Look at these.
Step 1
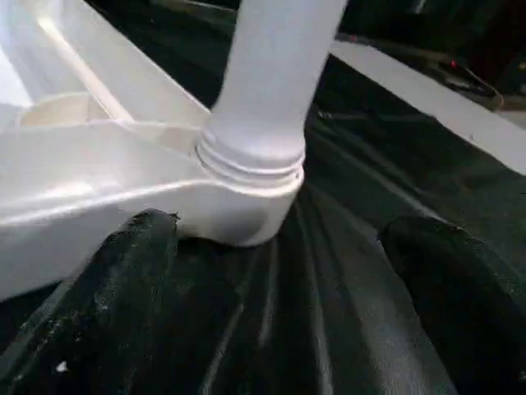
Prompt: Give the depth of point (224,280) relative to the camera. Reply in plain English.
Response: About 0.160 m.

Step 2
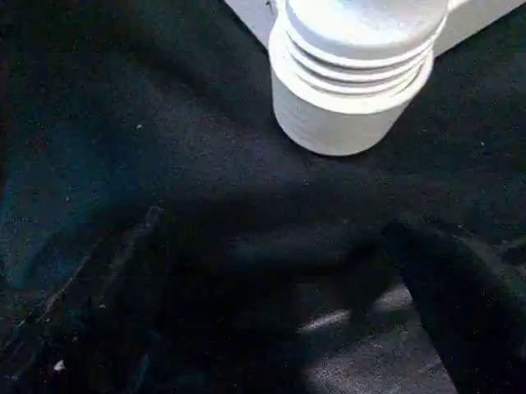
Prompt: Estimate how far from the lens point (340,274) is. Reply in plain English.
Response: Roughly 0.130 m.

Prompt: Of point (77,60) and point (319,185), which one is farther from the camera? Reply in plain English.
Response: I'd go with point (77,60).

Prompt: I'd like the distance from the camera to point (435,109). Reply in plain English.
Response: 0.154 m.

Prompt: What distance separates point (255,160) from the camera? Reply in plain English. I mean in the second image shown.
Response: The camera is 0.147 m from point (255,160).

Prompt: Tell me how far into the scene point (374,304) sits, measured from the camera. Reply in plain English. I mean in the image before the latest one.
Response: Maybe 0.172 m.

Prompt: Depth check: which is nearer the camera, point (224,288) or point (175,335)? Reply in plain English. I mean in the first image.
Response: Should be point (175,335).

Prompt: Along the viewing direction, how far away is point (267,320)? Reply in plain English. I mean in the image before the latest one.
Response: 0.150 m or so.

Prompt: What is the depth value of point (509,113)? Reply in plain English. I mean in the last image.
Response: The depth is 0.152 m.

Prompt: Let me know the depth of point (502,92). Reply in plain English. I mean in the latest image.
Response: Around 0.156 m.

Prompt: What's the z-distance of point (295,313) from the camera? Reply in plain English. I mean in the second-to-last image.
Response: Roughly 0.157 m.

